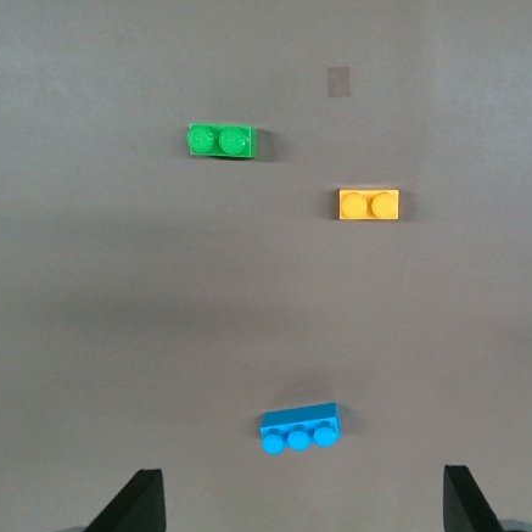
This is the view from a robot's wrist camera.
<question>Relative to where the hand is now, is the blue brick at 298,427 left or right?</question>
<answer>Left</answer>
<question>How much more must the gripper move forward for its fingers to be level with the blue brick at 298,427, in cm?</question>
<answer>40.3cm</answer>
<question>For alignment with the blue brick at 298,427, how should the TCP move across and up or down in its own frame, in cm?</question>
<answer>3.6cm left; 13.3cm down</answer>
